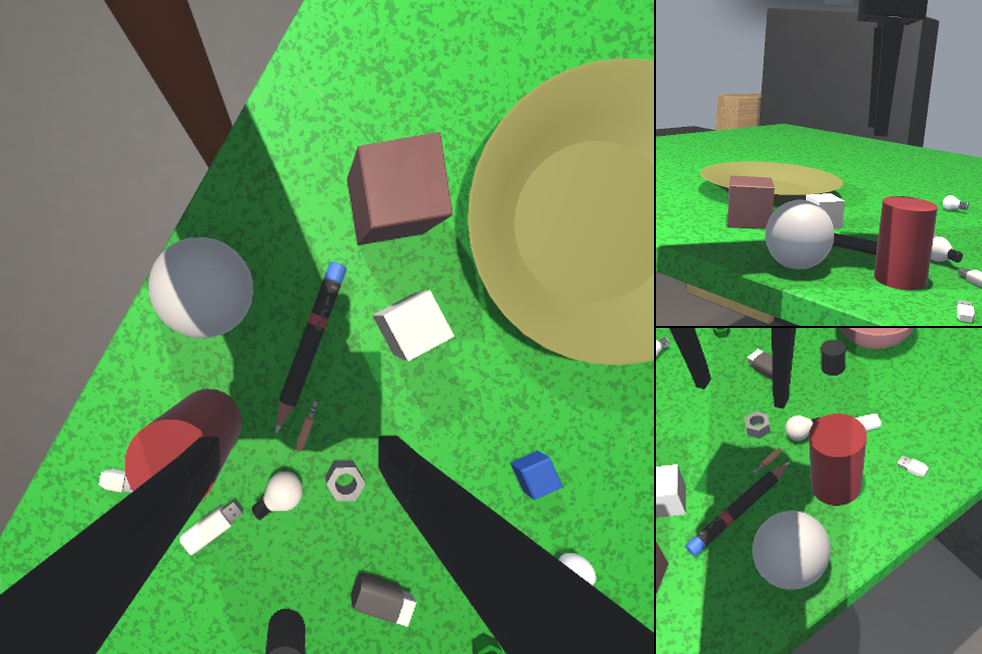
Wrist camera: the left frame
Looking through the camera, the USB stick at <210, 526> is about 25 cm away.
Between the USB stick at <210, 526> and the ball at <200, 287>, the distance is 19 cm.
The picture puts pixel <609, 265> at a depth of 27 cm.
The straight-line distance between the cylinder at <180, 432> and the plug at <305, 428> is 10 cm.
